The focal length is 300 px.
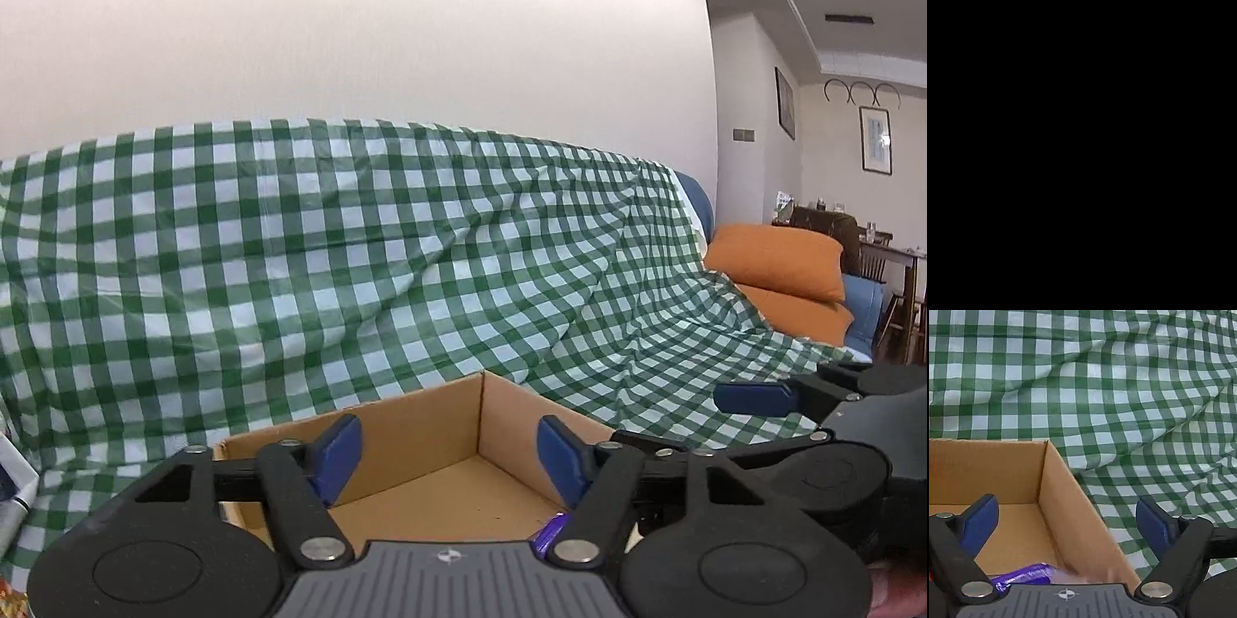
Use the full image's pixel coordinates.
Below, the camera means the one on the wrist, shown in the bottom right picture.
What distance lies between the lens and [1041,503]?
0.44 metres

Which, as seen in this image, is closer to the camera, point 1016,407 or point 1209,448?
point 1016,407

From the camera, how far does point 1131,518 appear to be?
507 millimetres

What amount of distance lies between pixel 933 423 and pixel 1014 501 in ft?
0.89

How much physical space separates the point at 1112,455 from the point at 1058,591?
0.52 metres

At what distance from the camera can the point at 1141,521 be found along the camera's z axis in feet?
0.44

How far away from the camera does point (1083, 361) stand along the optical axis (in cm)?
64.2

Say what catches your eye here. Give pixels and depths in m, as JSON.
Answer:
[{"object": "purple snack wrapper", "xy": [1026, 576], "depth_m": 0.288}]

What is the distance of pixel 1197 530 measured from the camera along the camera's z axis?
0.09 m

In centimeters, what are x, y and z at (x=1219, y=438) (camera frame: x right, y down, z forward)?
(37.2, -6.1, 76.8)

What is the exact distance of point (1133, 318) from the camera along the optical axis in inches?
25.94

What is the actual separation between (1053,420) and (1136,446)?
0.585 feet

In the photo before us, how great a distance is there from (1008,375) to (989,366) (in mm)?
44

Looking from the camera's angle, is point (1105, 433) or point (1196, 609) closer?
point (1196, 609)

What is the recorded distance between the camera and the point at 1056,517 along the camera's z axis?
0.38 m

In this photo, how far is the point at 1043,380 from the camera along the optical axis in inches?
24.53

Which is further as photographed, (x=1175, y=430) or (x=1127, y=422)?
(x=1175, y=430)

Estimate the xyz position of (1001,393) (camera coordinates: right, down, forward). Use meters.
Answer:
(-0.165, -0.141, 0.593)
